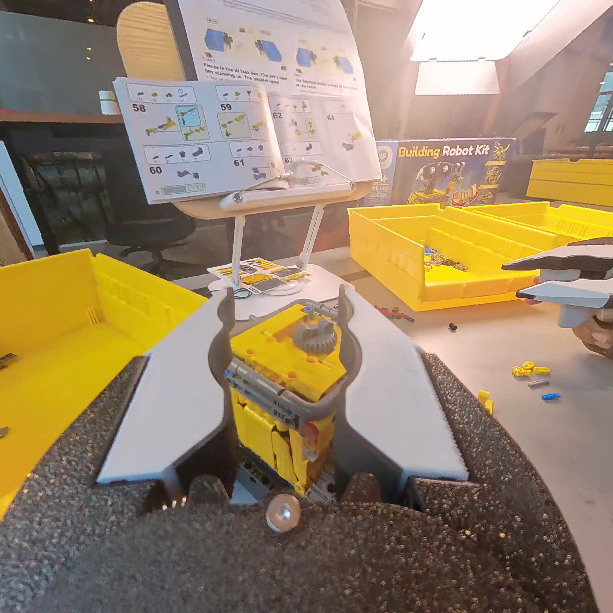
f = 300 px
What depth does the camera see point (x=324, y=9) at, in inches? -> 19.2 inches.
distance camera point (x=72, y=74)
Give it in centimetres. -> 276.5 centimetres.
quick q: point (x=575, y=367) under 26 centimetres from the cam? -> No.
